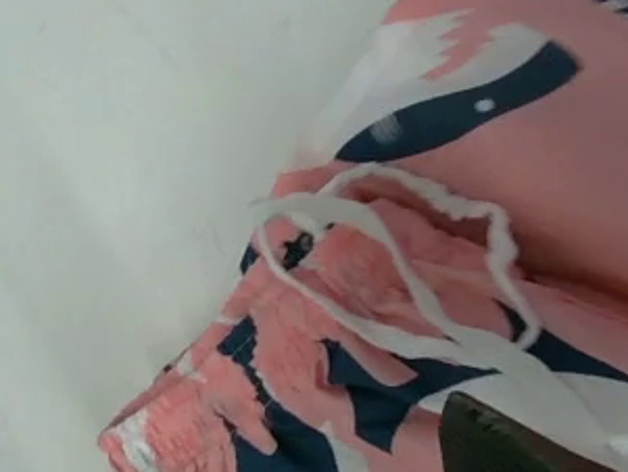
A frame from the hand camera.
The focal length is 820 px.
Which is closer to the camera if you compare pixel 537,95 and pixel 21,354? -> pixel 537,95
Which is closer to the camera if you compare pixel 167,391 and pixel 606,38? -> pixel 606,38
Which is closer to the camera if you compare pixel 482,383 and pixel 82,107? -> pixel 482,383
